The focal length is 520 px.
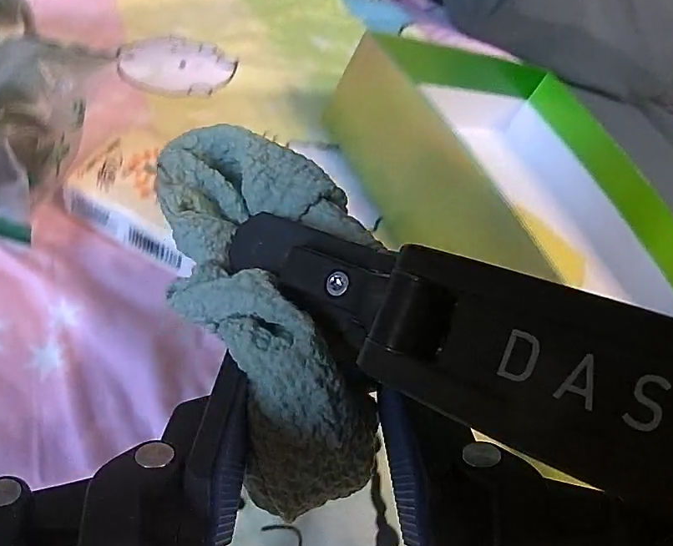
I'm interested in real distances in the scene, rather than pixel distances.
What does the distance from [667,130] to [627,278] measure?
85.7 cm

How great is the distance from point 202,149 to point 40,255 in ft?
0.364

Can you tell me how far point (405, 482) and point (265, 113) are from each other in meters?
0.276

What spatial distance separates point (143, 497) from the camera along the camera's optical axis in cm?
7.0

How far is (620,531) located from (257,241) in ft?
0.324

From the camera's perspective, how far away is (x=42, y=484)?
0.146 m

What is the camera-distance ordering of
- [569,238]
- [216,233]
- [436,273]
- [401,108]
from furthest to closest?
[569,238], [401,108], [216,233], [436,273]

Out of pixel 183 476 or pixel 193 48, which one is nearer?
pixel 183 476

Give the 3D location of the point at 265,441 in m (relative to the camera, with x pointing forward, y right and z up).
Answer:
(0.106, -0.015, -0.036)

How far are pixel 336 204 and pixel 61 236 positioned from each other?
0.141m

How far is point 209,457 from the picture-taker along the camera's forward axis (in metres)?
0.080

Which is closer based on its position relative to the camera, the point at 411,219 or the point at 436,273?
the point at 436,273

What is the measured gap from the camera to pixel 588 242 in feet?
1.247

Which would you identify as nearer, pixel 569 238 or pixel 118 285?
pixel 118 285

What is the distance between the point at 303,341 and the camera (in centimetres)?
10.5

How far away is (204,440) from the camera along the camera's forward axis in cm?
8.4

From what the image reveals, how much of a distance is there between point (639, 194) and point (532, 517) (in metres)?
0.352

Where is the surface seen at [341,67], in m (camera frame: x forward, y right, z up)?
(0.395, 0.004, 0.167)

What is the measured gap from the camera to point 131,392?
0.590 ft

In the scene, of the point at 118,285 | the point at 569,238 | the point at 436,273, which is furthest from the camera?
the point at 569,238

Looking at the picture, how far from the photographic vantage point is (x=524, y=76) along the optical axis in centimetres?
37.5

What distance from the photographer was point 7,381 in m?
0.161

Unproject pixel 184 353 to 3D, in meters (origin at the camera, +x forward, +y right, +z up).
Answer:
(0.198, -0.061, -0.033)
